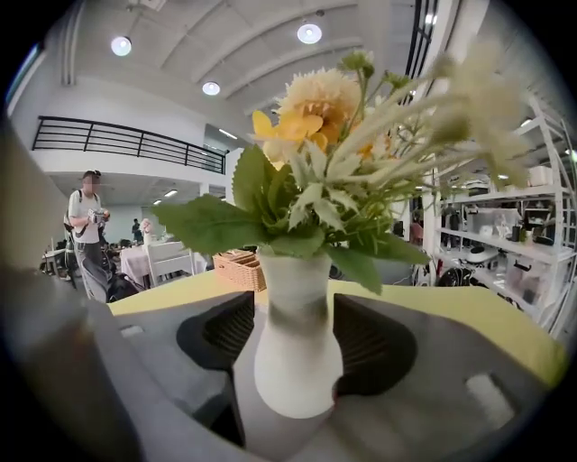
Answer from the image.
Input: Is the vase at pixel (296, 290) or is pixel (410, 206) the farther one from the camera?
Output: pixel (410, 206)
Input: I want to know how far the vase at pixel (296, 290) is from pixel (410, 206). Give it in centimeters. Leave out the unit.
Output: 604.1
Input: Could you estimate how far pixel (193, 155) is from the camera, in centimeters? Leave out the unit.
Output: 354.2
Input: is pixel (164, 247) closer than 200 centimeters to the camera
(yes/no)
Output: Yes.
